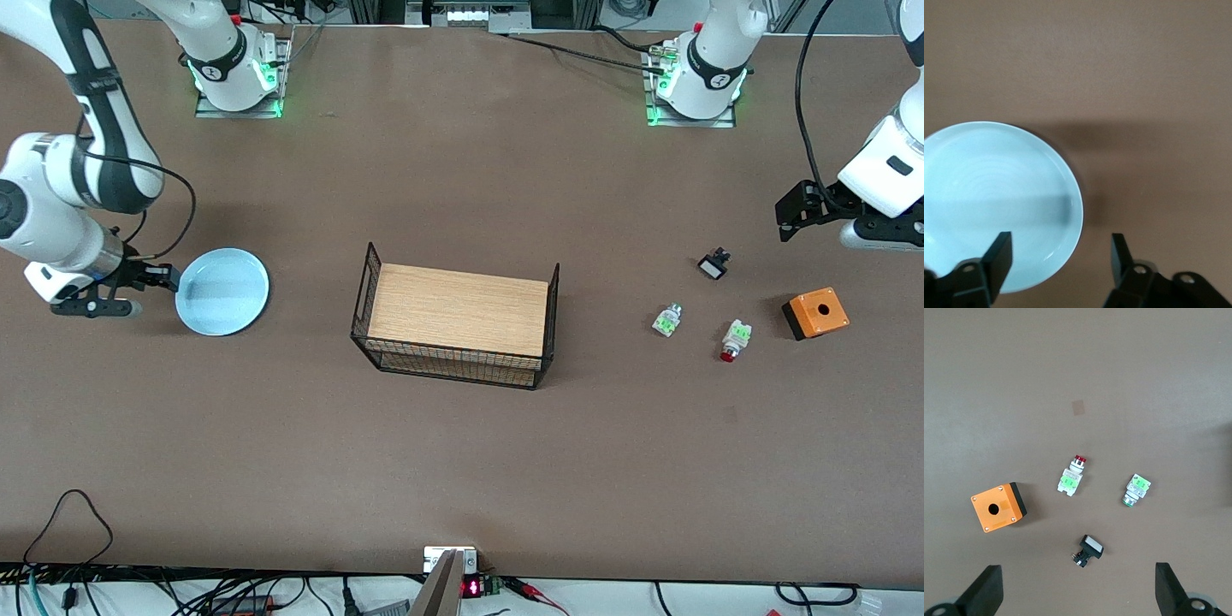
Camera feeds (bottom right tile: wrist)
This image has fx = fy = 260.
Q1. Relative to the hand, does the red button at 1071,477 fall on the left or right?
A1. left

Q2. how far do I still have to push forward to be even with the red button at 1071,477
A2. 362 mm

